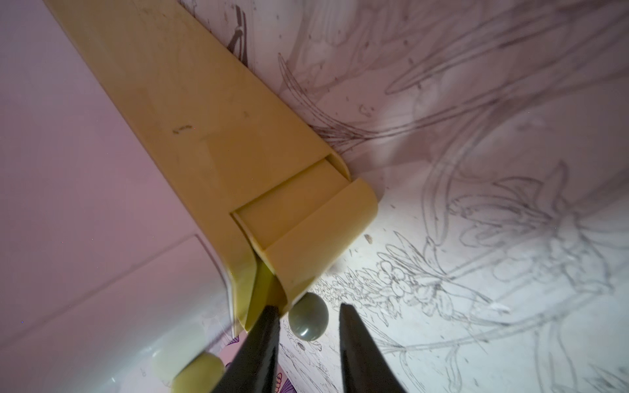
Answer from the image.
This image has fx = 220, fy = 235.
What's the along-axis gap between the gripper tips and the grey-green knob at (x=308, y=319), in cm?
Answer: 3.0 cm
In the gripper's camera frame: up or down to point at the grey-green knob at (x=308, y=319)?
Answer: down
